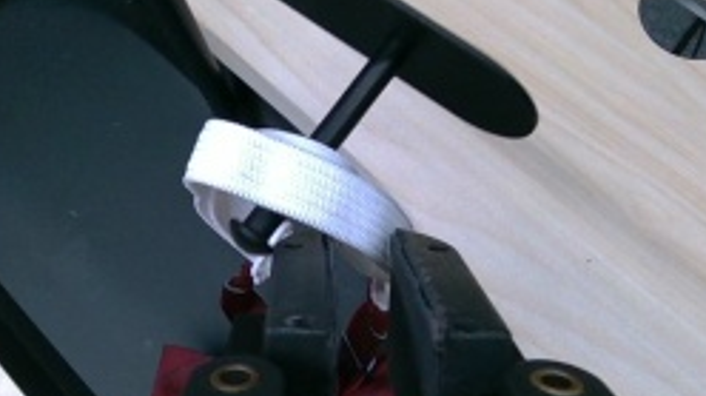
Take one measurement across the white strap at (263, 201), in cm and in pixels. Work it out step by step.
Actual span ~ 3.4 cm
Endpoints: (188, 169), (386, 254)
Apparent span = sqrt((386 - 188)**2 + (254 - 169)**2) = 215 px
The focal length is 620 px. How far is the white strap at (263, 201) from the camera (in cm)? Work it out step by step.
Distance = focal length * actual span / apparent span = 620 * 3.4 / 215 = 9.8 cm
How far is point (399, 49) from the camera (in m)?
0.100
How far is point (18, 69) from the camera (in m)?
0.320
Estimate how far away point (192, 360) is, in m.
0.243
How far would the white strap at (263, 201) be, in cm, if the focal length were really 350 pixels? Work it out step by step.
Distance = focal length * actual span / apparent span = 350 * 3.4 / 215 = 5.5 cm
